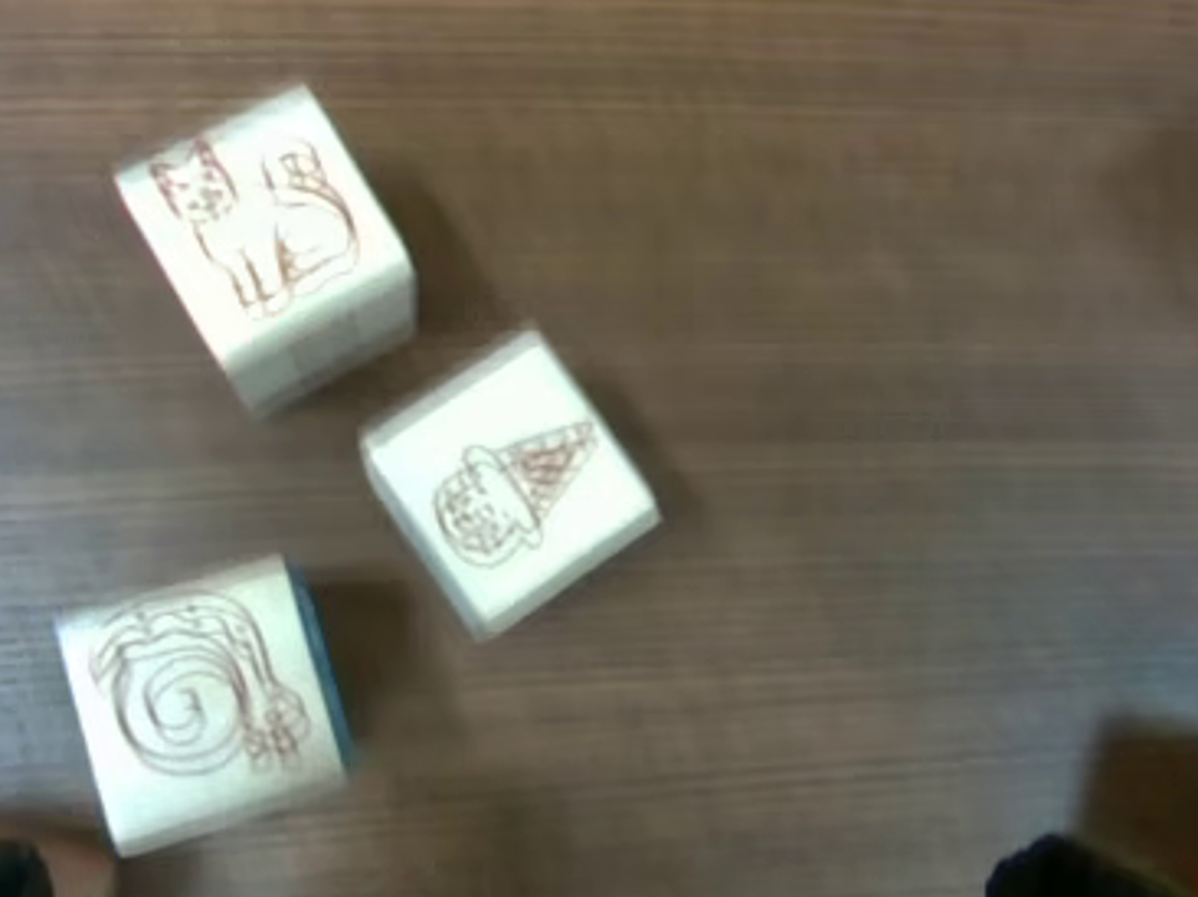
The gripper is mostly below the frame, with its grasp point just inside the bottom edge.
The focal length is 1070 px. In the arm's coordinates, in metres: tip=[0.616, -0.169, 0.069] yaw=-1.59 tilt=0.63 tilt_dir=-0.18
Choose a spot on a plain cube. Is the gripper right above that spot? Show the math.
Plain cube: at (201, 682)
Spot straight below the gripper: (481, 806)
Offset right in the picture ≈ -0.038 m
Offset up in the picture ≈ 0.018 m
Picture right, in the arm's axes = (cos(yaw), sin(yaw)) = (cos(-1.59), sin(-1.59)) = (-0.019, -1.000)
Picture up, in the arm's axes = (-sin(yaw), cos(yaw)) = (1.000, -0.019)
Move = offset right × picture right + offset up × picture up = -0.038 × (-0.019, -1.000) + 0.018 × (1.000, -0.019) = (0.019, 0.038) m
New position = tip + move = (0.616, -0.169) + (0.019, 0.038) = (0.635, -0.131) m
Distance to move = √(0.019² + 0.038²) = 0.042 m
Lined up (within 0.02 m)? 0.042 ≥ 0.02, so no
